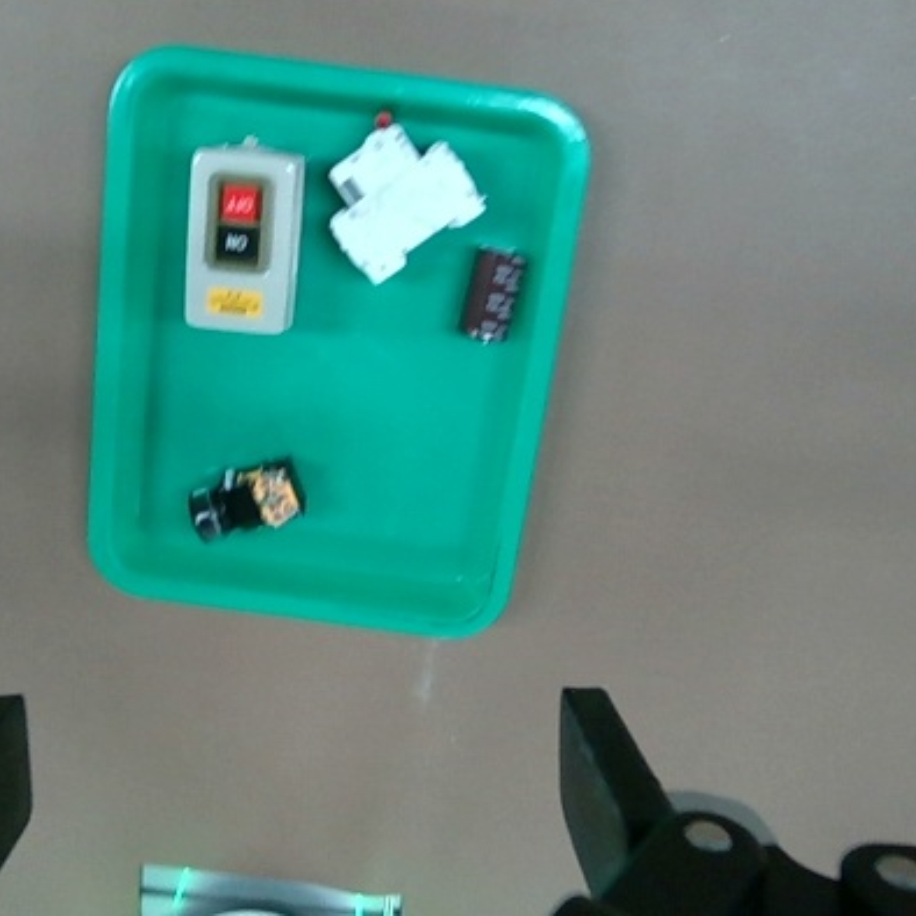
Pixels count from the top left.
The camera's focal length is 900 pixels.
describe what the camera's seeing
A green tray on a grey-brown surface holds a grey box with red and black buttons, a white breaker-like module, a dark brown cylinder and a small black part with a tan label, with dark gripper fingers at the edges.

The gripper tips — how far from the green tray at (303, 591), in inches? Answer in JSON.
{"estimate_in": 16.6}

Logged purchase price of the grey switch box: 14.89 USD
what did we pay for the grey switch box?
The grey switch box cost 14.89 USD.

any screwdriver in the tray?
No, no screwdriver there.

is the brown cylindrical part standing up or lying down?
It's lying on its side.

